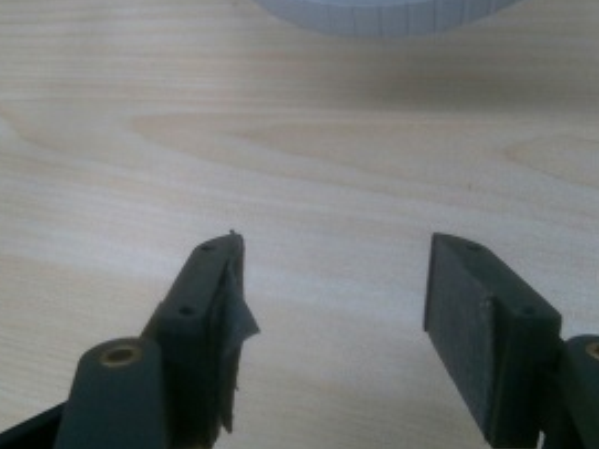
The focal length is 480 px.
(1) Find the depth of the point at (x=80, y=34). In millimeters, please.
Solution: 219
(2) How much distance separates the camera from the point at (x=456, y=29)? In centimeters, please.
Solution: 18.3
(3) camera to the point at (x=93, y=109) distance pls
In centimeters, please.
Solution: 19.9
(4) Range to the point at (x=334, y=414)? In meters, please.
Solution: 0.136
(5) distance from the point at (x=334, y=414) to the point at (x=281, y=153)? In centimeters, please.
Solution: 9.0
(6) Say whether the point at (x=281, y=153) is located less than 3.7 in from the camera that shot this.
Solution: No.
